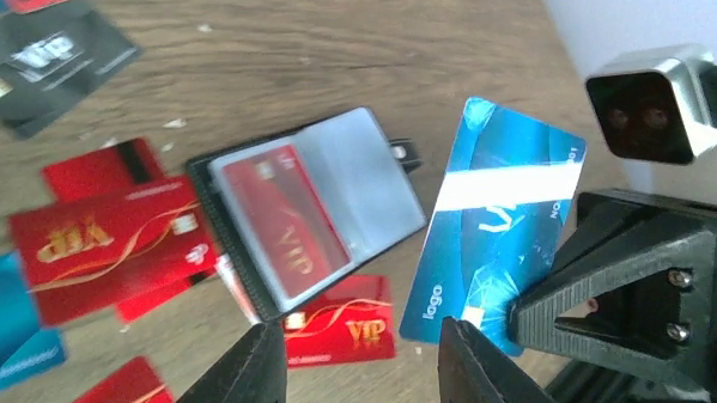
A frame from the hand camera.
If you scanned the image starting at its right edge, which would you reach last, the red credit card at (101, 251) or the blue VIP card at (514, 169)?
the red credit card
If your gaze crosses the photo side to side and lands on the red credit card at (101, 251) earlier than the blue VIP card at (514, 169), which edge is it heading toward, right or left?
right
